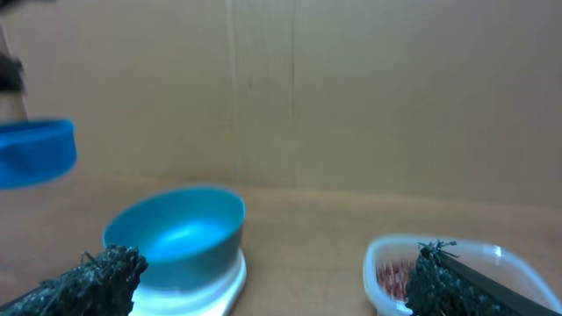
Prompt: How far must the fingertips go to be at the bowl seen at x=182, y=225? Tell me briefly.
Response: 36.6 centimetres, roughly.

Prompt: Would the gripper have to move left or right to meet the small blue scoop seen at x=38, y=147? Answer in a sentence.
Response: I'd say left.

Prompt: In the wrist camera image, what side-to-side and up-down translation aligns the tool tip with the white scale seen at x=209, y=301? Answer in a sentence.
Response: Jog 7.9 centimetres to the left and 21.2 centimetres down.

Prompt: How far away from the viewer does the small blue scoop seen at x=38, y=147 sit? Tell me briefly.
Response: 25.3 centimetres.

